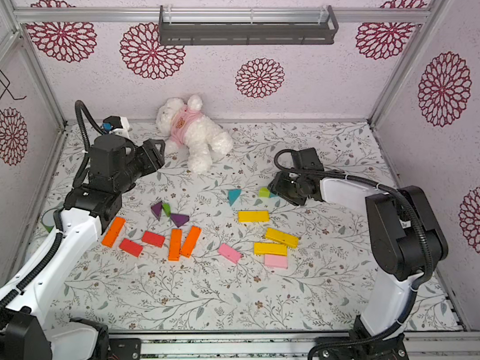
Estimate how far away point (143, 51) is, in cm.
105.6
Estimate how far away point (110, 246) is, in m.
0.93
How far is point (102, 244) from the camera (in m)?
0.93
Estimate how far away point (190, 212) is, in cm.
99.6
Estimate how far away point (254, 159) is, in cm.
113.4
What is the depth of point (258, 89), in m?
1.19
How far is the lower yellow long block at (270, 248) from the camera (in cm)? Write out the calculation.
Actual span ≈ 9.3 cm
Opposite edges: (253, 247), (287, 250)
Span in pixels = √((287 − 253)² + (250 − 247)²) = 34 px
Focal length ≈ 330 px
Distance from the camera = focal length × actual span / span in pixels = 330 × 9.3 / 34 = 90.3 cm
